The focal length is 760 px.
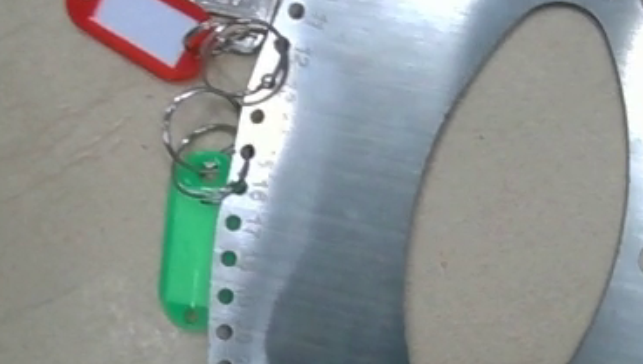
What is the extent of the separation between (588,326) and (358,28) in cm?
9.7

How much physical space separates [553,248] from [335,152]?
0.061 meters

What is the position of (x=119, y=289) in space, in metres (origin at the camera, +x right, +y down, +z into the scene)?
(-0.057, 0.031, 0.211)

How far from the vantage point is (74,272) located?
0.703 feet

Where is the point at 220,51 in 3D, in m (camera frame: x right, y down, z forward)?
(-0.028, -0.035, 0.214)

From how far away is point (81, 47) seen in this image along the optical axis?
222 millimetres

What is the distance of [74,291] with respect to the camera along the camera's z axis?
0.701 ft

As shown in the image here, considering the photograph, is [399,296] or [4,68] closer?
[399,296]

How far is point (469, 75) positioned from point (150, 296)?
0.343 feet

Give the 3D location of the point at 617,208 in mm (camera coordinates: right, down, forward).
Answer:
(74, 7, 190)

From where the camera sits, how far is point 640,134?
19.1 cm

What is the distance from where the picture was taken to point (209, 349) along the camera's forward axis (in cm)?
20.3

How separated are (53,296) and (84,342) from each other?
1.6 cm

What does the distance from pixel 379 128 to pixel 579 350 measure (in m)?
0.077

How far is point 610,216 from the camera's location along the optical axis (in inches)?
7.48

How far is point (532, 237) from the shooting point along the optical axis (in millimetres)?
192

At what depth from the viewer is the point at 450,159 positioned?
199 millimetres

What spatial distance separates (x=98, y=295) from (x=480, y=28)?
12.7 centimetres

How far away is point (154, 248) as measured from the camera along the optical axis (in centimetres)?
21.1
